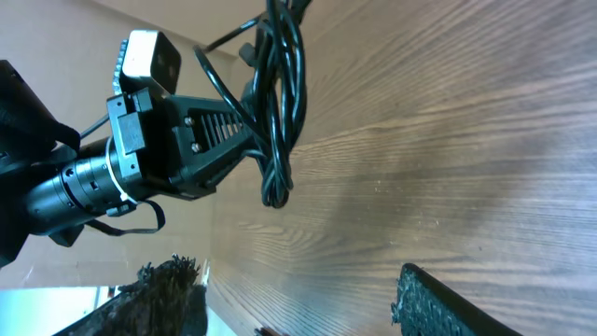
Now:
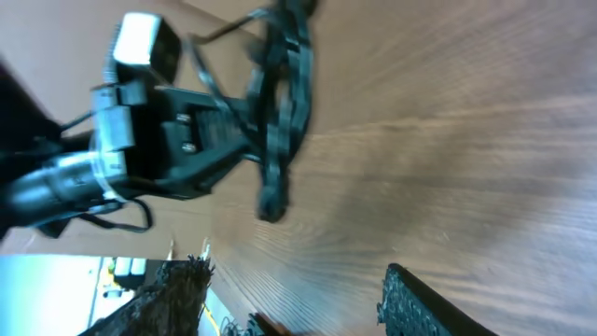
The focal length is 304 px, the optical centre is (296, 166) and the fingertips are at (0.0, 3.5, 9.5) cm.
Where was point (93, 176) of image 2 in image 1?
[110, 179]
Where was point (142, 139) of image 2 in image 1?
[151, 143]
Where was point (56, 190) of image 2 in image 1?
[74, 195]
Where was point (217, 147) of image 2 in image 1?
[222, 145]
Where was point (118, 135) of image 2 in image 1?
[132, 139]
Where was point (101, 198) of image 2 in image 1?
[117, 200]
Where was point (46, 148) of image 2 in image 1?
[62, 157]
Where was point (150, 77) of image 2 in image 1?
[154, 88]
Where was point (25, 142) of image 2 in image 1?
[42, 153]
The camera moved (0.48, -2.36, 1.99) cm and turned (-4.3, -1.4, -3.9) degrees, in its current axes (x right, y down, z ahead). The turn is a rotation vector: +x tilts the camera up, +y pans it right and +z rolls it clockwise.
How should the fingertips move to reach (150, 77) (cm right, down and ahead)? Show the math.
Same point in image 1: (154, 88)
Lens distortion: small
Corrected for the turn = (154, 88) rotated by (4.3, 1.4, 3.9) degrees = (166, 55)
Shift in y = 55 - 77 = -22 px
Pixels from centre = 55 - 166 = -111 px
Depth = (focal length · move down - pixels from centre · move ahead) / shift = (304 · (-2.36) - (-111) · 1.99) / (-22) = (-717.44 - (-220.89)) / (-22) = -496.55 / (-22) = 22.6 cm
Right of the camera = (x - centre x) · depth / focal length = (150 - 296) · 22.6 / 304 = -10.9 cm
Down from the camera = (y - centre y) · depth / focal length = (77 - 166) · 22.6 / 304 = -6.6 cm
Offset = (right, down, depth) - fingertips = (-10.9, -6.6, 22.6) - (0.0, 3.5, 9.5) = (-10.9, -10.1, 13.1) cm
Between the fingers? no
